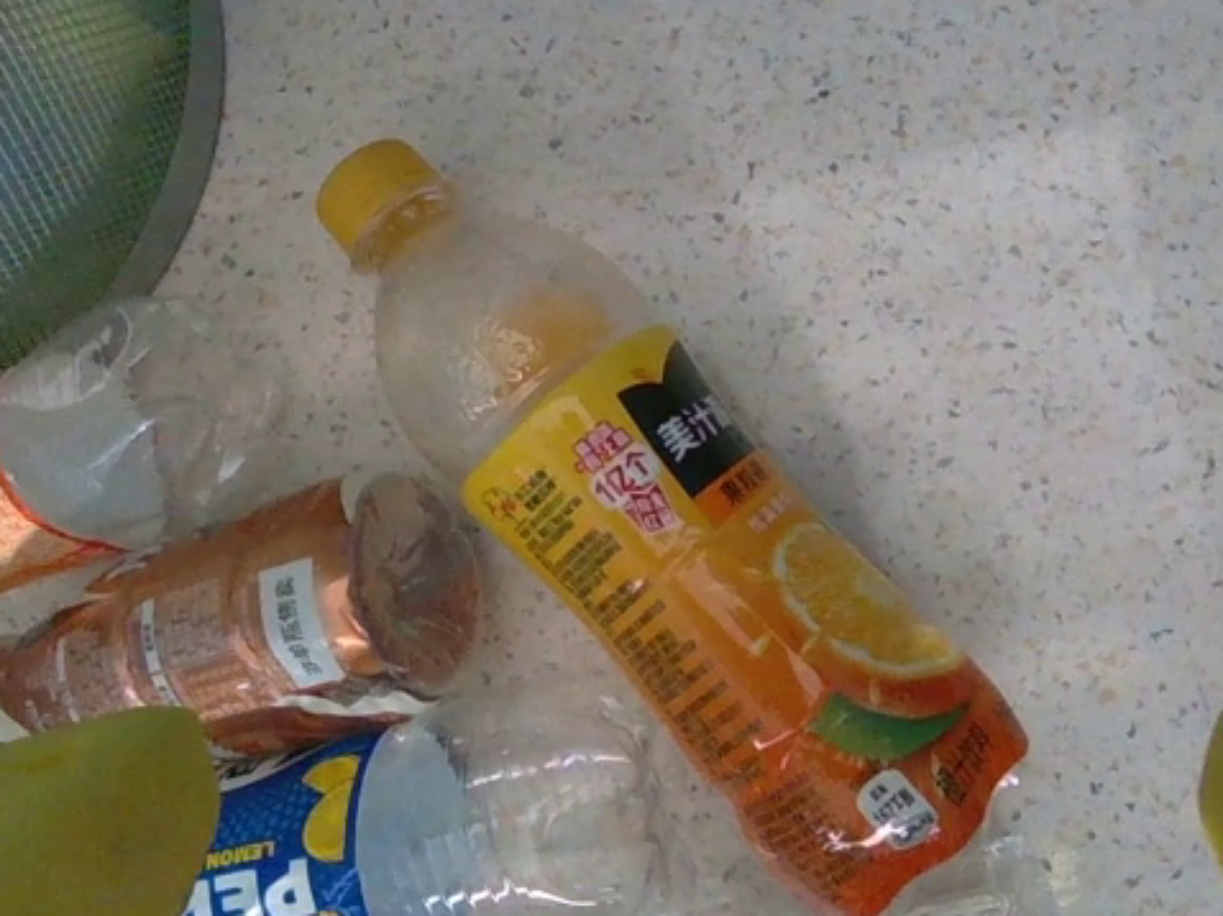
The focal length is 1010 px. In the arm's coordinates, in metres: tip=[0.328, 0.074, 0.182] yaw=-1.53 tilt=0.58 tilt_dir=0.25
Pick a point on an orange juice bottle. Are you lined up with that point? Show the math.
Orange juice bottle: pixel (712, 607)
Spot straight below the gripper: (779, 611)
Offset right in the image: about -0.014 m
Offset up in the image: about 0.001 m
Image right, in the arm's axes = (cos(yaw), sin(yaw)) = (cos(-1.53), sin(-1.53)) = (0.041, -0.999)
Image up, in the arm's axes = (-sin(yaw), cos(yaw)) = (0.999, 0.041)
Move = offset right * image right + offset up * image up = -0.014 * (0.041, -0.999) + 0.001 * (0.999, 0.041) = (0.000, 0.014) m
New position = tip + move = (0.328, 0.074) + (0.000, 0.014) = (0.328, 0.088) m
Distance to move = sqrt(0.000^2 + 0.014^2) = 0.014 m
Lined up (within 0.02 m)? 0.014 < 0.02, so yes
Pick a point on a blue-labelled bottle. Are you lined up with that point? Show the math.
Blue-labelled bottle: pixel (290, 886)
Spot straight below the gripper: (779, 611)
Offset right in the image: about -0.106 m
Offset up in the image: about -0.059 m
Image right, in the arm's axes = (cos(yaw), sin(yaw)) = (cos(-1.53), sin(-1.53)) = (0.041, -0.999)
Image up, in the arm's axes = (-sin(yaw), cos(yaw)) = (0.999, 0.041)
Move = offset right * image right + offset up * image up = -0.106 * (0.041, -0.999) + (-0.059) * (0.999, 0.041) = (-0.063, 0.103) m
New position = tip + move = (0.328, 0.074) + (-0.063, 0.103) = (0.265, 0.177) m
Distance to move = sqrt((-0.063)^2 + 0.103^2) = 0.121 m
Lined up (within 0.02 m)? 0.121 >= 0.02, so no
